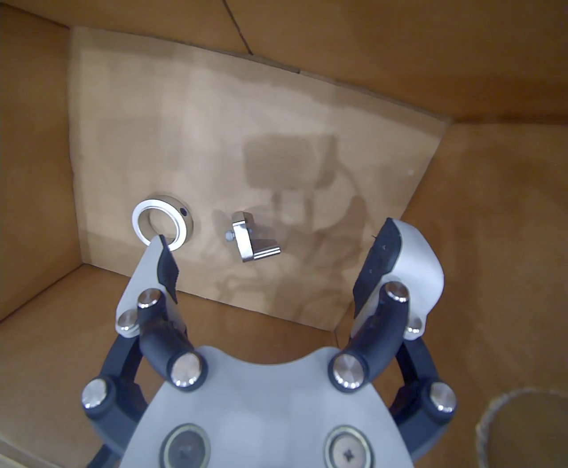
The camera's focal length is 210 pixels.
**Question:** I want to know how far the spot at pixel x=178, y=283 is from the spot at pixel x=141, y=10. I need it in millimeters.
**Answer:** 213 mm

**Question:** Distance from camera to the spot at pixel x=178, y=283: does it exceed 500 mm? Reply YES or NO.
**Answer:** NO

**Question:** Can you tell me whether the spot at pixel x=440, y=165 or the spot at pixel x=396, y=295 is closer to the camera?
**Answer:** The spot at pixel x=396, y=295

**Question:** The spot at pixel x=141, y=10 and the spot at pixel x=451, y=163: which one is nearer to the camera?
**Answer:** The spot at pixel x=141, y=10

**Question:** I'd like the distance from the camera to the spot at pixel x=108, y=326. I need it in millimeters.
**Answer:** 173 mm

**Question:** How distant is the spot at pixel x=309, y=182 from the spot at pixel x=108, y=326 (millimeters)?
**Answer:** 208 mm

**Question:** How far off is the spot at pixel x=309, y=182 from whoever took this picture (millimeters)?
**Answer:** 168 mm

